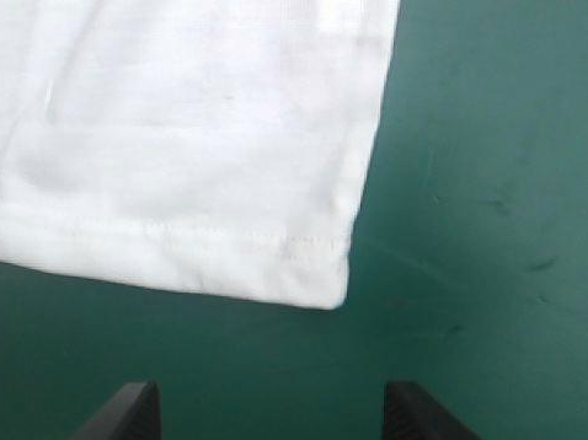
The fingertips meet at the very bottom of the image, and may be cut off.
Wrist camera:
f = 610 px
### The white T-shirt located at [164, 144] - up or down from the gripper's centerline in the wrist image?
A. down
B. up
B

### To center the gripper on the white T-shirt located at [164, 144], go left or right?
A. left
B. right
A

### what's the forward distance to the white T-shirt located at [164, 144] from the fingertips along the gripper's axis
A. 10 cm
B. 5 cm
A

